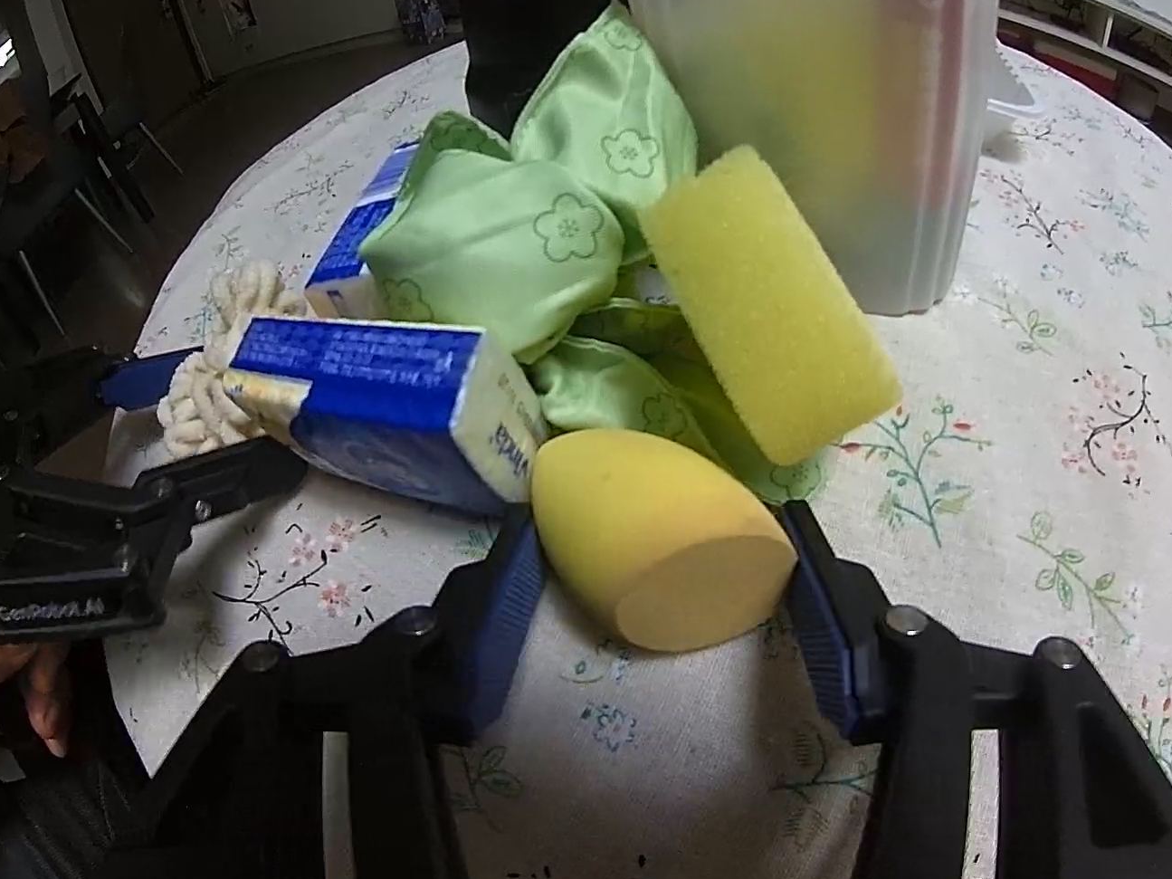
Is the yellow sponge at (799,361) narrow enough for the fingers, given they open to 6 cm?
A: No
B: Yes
B

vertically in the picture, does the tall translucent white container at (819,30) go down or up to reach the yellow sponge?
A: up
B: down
B

